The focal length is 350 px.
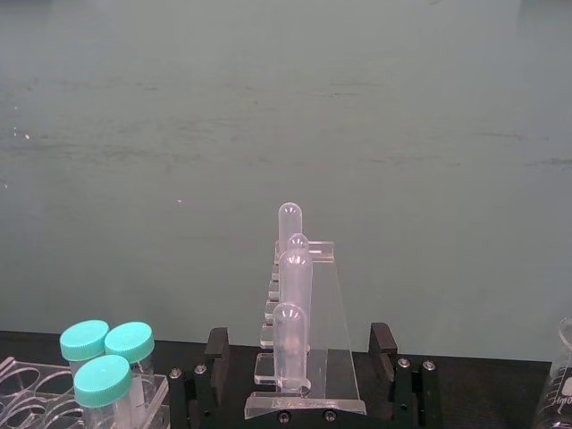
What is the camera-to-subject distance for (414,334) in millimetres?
850

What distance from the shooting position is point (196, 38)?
63.7 cm

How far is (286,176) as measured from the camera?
71.9cm

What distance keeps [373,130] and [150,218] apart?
508 millimetres

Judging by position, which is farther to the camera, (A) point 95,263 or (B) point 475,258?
(A) point 95,263

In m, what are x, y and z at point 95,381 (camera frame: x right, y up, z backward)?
(-0.122, -0.106, -0.224)

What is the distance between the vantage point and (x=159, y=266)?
32.52 inches

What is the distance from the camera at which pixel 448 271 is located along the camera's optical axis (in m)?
0.769

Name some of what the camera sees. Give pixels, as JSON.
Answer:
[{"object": "rack", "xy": [340, 358]}]

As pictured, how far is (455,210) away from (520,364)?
37.2 cm

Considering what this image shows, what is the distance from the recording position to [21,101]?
0.710m

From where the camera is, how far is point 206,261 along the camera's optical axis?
0.811 m

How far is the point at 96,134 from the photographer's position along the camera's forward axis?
2.368 ft

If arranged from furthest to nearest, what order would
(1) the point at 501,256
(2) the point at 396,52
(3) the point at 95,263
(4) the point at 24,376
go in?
(3) the point at 95,263
(1) the point at 501,256
(2) the point at 396,52
(4) the point at 24,376

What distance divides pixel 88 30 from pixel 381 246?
71.6 centimetres

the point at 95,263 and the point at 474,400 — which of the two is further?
the point at 95,263

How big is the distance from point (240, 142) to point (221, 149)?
0.144 feet

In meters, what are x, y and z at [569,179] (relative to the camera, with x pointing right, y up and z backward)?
(0.539, 0.069, -0.660)
